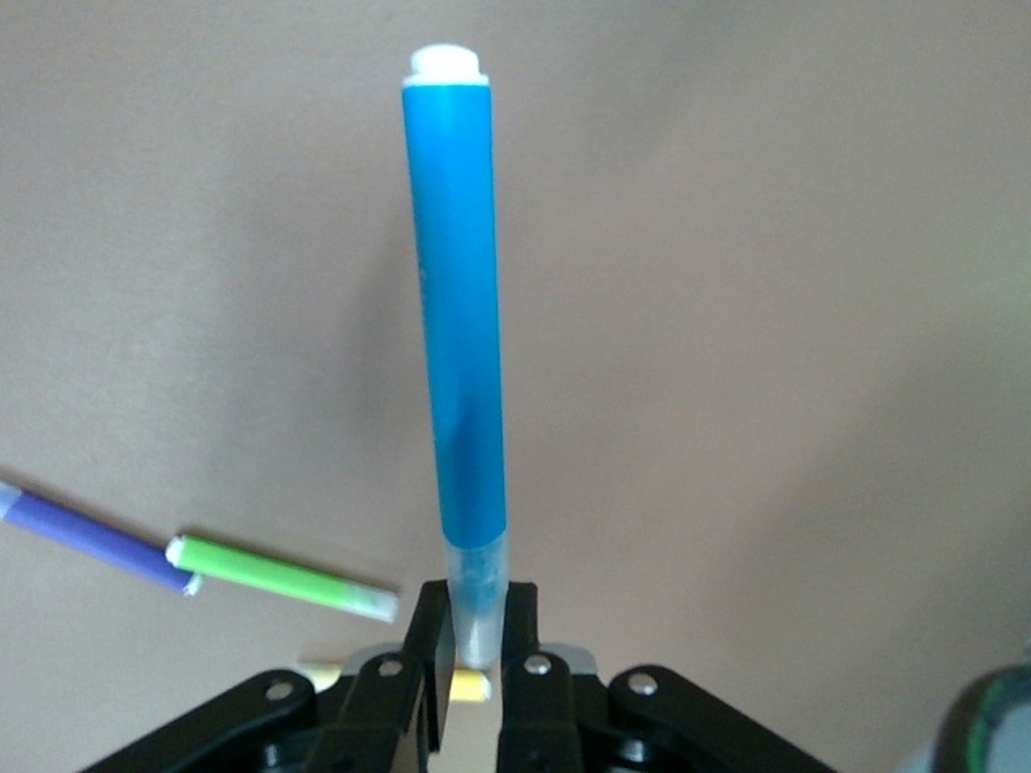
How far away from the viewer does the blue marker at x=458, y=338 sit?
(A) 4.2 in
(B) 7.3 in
(A) 4.2 in
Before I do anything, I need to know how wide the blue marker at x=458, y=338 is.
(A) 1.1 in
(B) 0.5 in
(B) 0.5 in
